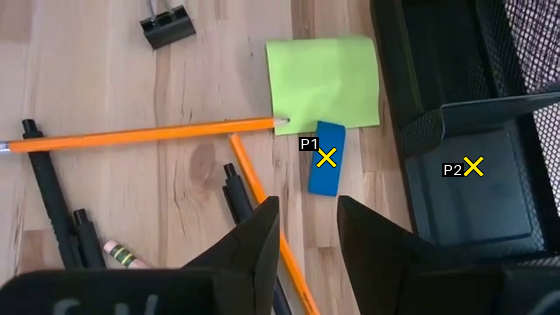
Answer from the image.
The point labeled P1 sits 8.6 centimetres from the gripper's fingertips.
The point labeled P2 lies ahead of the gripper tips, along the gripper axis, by 9.4 centimetres.
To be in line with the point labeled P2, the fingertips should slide 12.5 centimetres to the right.
